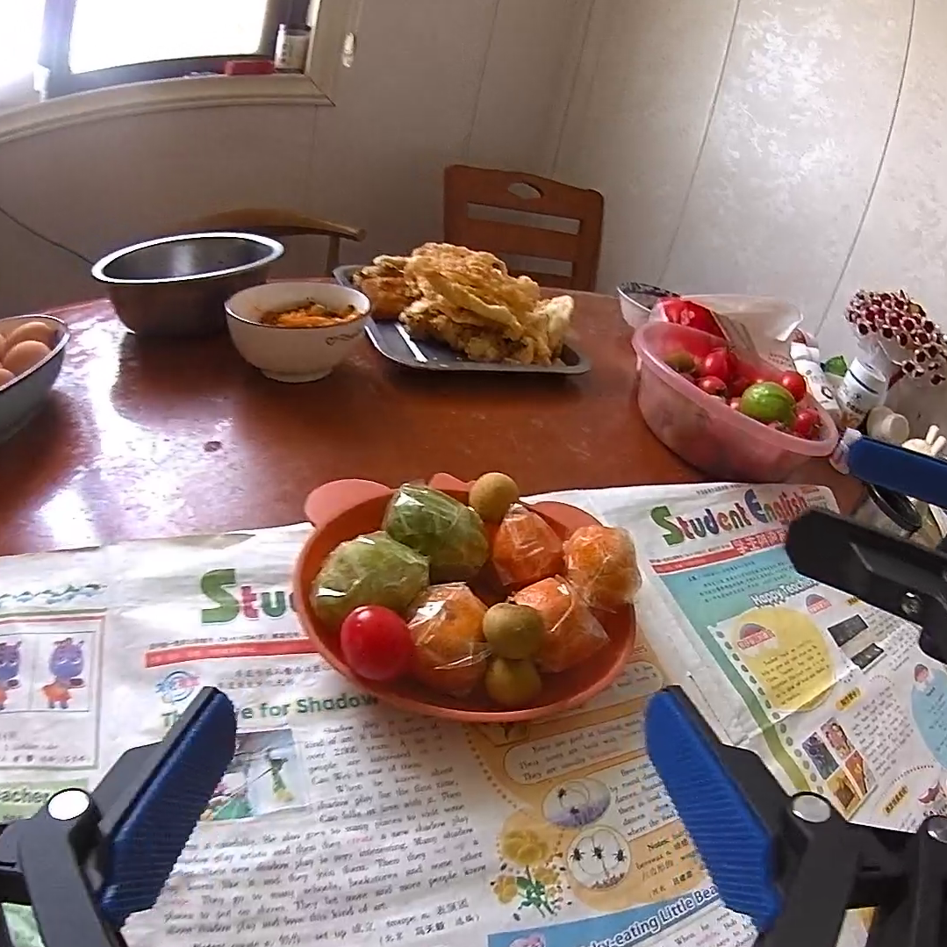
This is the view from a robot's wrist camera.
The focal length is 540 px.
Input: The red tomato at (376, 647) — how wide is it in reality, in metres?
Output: 0.027m.
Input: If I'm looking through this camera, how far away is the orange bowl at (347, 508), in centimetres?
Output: 26.4cm.
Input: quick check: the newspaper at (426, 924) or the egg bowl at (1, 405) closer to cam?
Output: The newspaper.
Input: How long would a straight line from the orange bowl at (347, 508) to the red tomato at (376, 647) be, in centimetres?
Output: 9.3cm.
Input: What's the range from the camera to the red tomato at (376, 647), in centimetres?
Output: 19.3cm.
